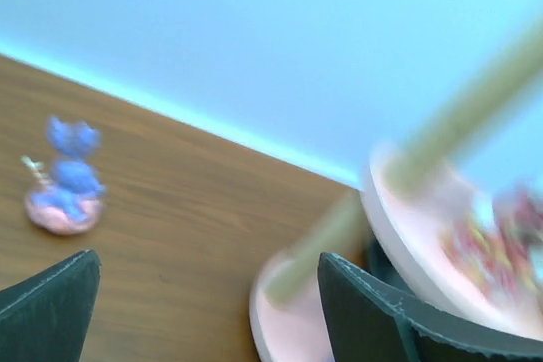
1. Should you shift left or right to be lined up with the creature at (x=70, y=184)?
left
2. Does the TCP fall short of the creature at (x=70, y=184) after 0.3 m along its heading?
no
